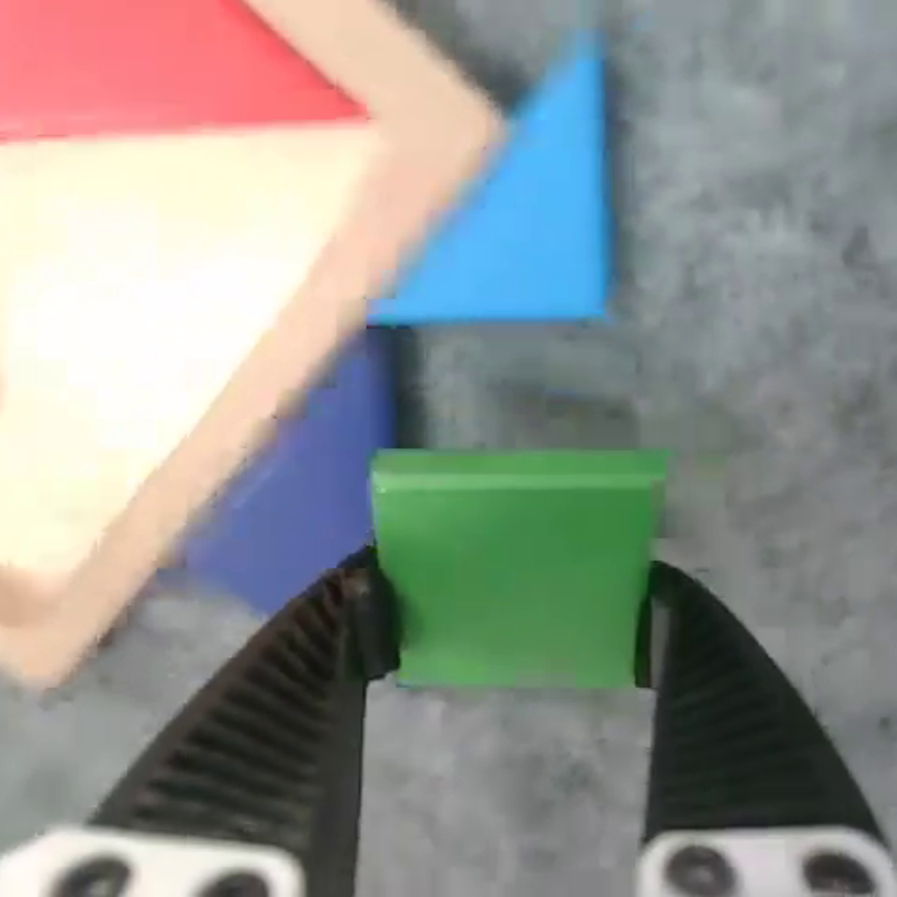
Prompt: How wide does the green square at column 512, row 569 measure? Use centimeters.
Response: 3.6 centimeters

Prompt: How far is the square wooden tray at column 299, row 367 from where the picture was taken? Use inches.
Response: 4.5 inches

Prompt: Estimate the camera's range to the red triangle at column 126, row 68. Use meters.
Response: 0.097 meters

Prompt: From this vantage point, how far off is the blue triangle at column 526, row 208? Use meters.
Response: 0.106 meters

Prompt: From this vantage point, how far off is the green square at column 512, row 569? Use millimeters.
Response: 114 millimeters

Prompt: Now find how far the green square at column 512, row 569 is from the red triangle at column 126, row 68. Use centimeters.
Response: 7.6 centimeters

